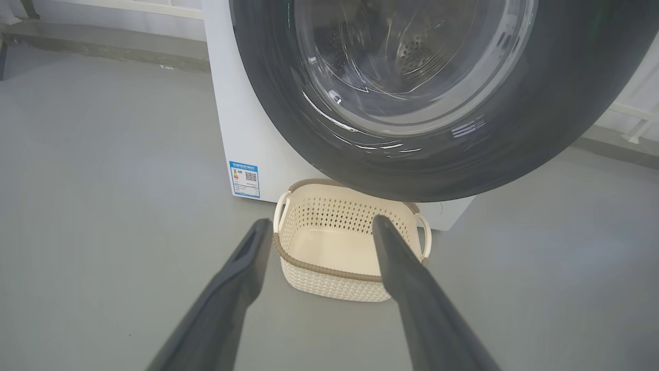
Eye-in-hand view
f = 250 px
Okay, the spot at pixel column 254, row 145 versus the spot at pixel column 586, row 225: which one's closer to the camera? the spot at pixel column 254, row 145
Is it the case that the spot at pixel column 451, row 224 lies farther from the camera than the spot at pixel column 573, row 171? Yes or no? no
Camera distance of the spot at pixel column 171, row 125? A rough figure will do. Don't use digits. eighty-one centimetres
